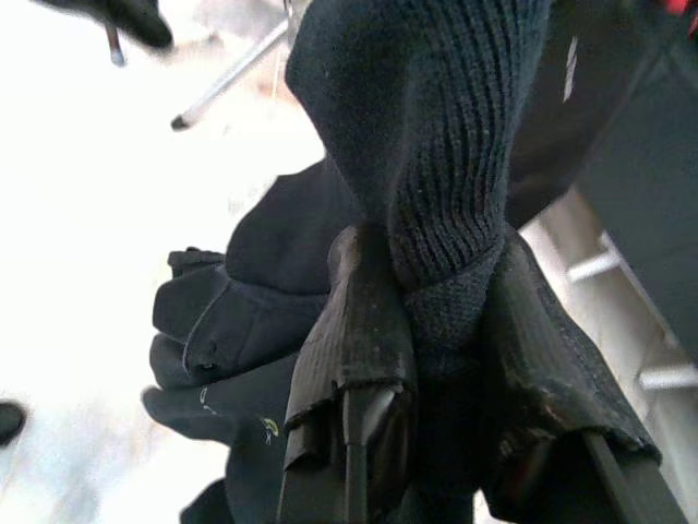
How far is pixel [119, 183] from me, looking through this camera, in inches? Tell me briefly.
33.1 inches from the camera.
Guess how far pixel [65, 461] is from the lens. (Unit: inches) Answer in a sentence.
The depth is 26.0 inches.
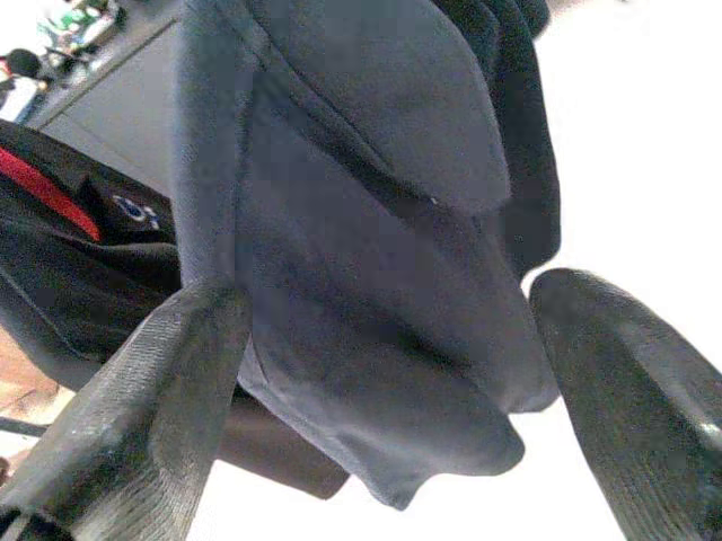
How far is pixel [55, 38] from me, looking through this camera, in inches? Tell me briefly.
39.7 inches from the camera.
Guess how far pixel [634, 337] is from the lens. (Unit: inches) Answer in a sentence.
The depth is 2.7 inches.
